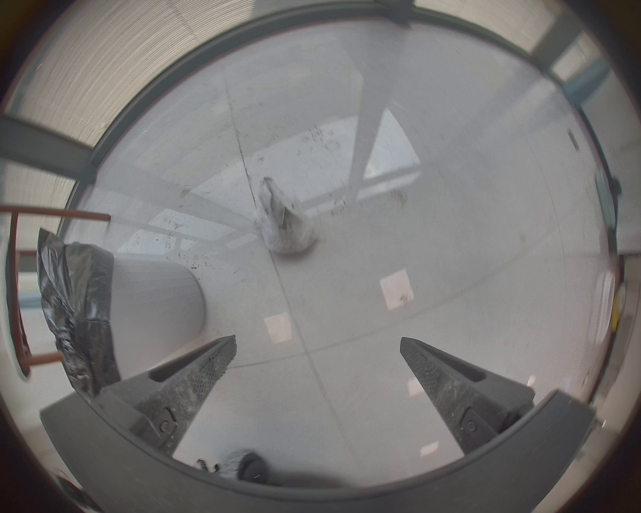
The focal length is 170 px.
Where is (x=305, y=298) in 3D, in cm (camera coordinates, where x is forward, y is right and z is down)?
(29.1, -2.5, 7.2)

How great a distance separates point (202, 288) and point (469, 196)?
23.03 inches

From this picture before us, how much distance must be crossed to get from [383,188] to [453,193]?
0.506 feet

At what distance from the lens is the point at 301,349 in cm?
29.1

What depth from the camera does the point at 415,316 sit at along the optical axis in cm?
27.4

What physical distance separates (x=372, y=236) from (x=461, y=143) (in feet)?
1.034

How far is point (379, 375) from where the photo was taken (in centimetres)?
27.9

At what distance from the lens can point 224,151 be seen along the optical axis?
31.6 centimetres

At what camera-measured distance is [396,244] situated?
0.278 m

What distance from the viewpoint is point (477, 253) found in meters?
0.265

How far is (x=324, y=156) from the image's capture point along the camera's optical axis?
0.955ft

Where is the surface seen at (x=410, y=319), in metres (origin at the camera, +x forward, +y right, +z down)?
(0.275, 0.160, 0.111)

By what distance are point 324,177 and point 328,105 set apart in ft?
0.566

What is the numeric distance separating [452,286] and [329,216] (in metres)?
0.262

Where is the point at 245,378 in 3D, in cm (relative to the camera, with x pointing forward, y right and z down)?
(30.0, -15.8, 25.6)

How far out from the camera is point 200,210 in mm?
311

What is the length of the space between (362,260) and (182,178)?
0.452 meters

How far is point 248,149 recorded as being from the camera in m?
0.306
